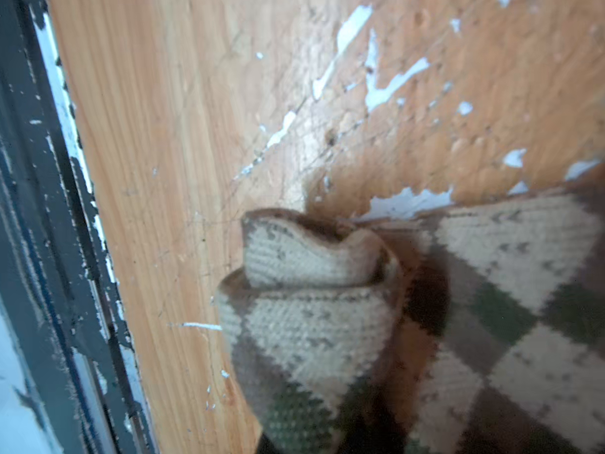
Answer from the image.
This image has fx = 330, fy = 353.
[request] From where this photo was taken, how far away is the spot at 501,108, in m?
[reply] 0.069 meters
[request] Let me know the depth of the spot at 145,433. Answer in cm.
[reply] 20.4 centimeters
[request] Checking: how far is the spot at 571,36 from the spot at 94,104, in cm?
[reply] 14.4 centimeters
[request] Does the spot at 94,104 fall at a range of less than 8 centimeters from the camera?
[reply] nope
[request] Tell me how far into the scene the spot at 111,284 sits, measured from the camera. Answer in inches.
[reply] 6.6 inches
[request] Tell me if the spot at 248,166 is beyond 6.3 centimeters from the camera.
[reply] yep
